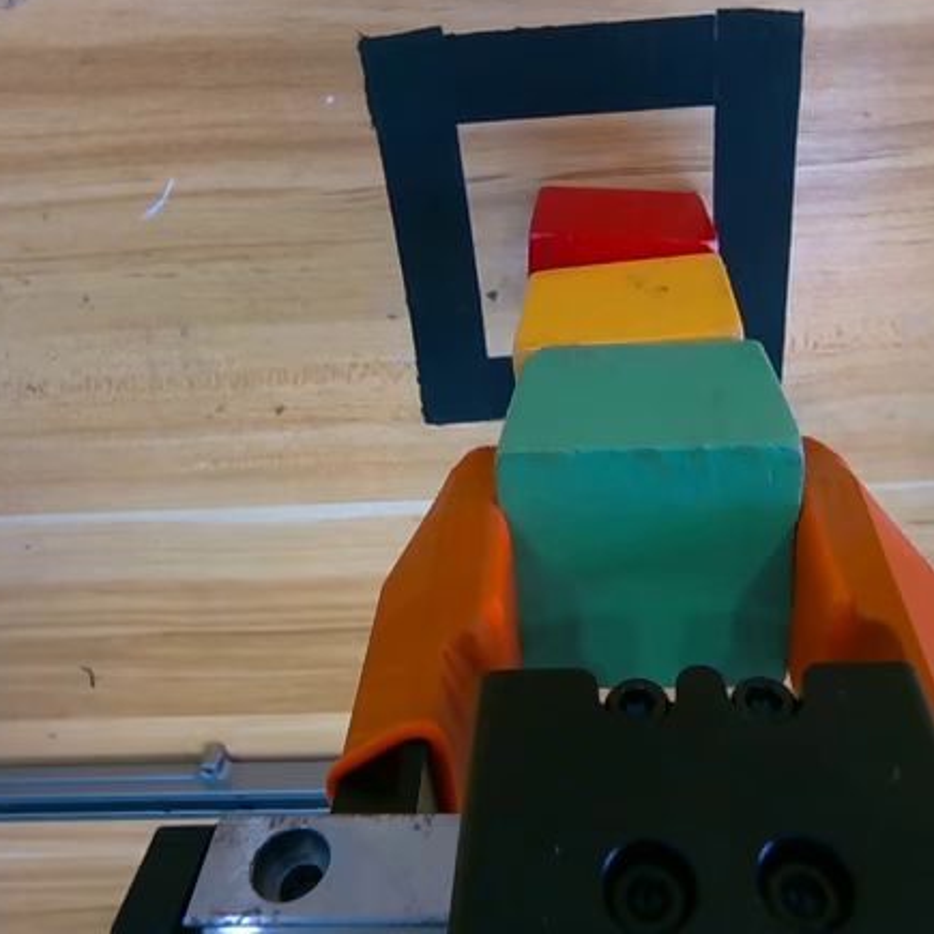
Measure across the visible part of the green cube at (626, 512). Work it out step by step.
Real size ~ 3.9 cm
Opposite edges: (506, 515), (798, 510)
Size in the image = sqrt((798 - 506)**2 + (515 - 510)**2) = 292 px
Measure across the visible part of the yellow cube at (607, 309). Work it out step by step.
Real size ~ 3.9 cm
Opposite edges: (520, 325), (730, 289)
Size in the image = sqrt((730 - 520)**2 + (325 - 289)**2) = 213 px
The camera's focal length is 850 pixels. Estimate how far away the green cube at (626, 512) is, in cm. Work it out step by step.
Distance from the camera = focal length * real size / size in the image = 850 * 3.9 / 292 = 11.4 cm
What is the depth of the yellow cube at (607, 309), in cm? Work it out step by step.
Distance from the camera = focal length * real size / size in the image = 850 * 3.9 / 213 = 15.6 cm
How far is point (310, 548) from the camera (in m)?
0.269
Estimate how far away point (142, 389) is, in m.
0.242
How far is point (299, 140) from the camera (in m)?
0.207
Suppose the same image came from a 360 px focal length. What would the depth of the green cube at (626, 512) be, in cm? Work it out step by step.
Distance from the camera = focal length * real size / size in the image = 360 * 3.9 / 292 = 4.8 cm
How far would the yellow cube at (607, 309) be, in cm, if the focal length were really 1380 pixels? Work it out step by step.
Distance from the camera = focal length * real size / size in the image = 1380 * 3.9 / 213 = 25.3 cm
